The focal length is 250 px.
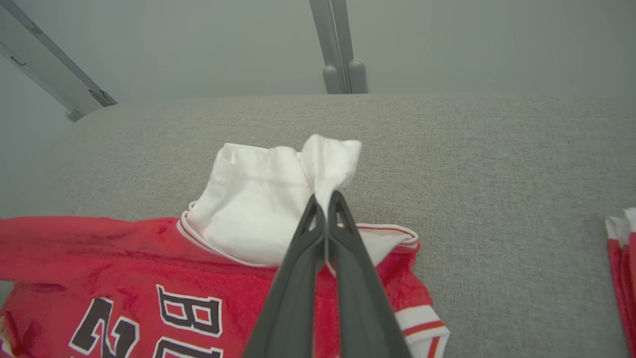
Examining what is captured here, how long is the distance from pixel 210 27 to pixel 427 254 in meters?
0.712

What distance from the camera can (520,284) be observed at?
151mm

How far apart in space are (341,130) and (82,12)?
92.7cm

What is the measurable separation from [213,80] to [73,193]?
53.9cm

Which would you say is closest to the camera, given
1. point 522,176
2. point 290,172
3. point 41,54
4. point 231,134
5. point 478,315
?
point 290,172

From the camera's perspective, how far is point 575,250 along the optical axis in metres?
0.154

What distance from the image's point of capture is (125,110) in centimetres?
47.5

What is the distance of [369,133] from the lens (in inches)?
10.42

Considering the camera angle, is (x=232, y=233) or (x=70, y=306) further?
(x=70, y=306)

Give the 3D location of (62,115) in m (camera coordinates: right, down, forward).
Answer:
(-0.953, -0.234, 0.893)

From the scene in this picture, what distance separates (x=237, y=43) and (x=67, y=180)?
1.574 ft

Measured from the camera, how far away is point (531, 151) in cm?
20.7

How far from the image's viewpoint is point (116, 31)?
71.2cm

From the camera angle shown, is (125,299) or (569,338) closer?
(569,338)

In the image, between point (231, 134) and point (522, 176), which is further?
point (231, 134)

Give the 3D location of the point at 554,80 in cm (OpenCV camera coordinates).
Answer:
(48.8, -19.8, 47.9)

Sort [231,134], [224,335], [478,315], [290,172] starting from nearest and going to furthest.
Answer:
[290,172]
[478,315]
[224,335]
[231,134]

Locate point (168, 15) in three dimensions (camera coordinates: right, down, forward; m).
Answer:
(-0.380, -0.420, 0.623)

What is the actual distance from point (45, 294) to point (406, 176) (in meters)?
0.367

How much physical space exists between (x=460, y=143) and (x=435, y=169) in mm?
42

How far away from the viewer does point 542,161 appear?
0.652 ft

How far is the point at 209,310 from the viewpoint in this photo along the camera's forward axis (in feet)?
0.586

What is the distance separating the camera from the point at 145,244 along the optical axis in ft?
0.654
